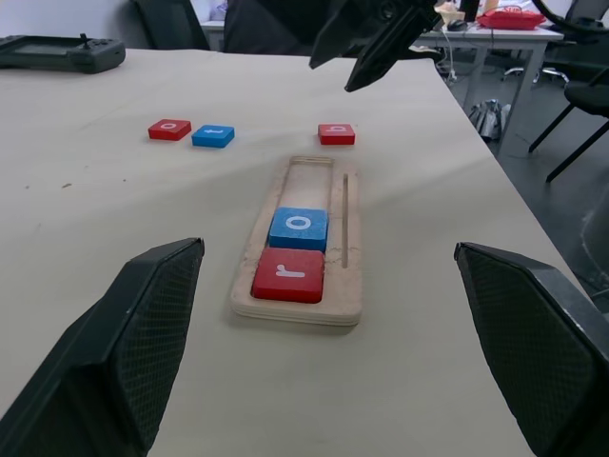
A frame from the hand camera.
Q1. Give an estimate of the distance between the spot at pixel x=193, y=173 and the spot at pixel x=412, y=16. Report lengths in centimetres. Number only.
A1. 20.8

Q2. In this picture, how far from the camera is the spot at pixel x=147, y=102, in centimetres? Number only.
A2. 46.9

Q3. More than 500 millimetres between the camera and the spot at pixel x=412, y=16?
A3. No.

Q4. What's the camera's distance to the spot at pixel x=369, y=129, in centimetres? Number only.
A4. 39.6

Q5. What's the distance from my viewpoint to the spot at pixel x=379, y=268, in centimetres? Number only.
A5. 21.3

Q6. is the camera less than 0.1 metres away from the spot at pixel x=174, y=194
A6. No.

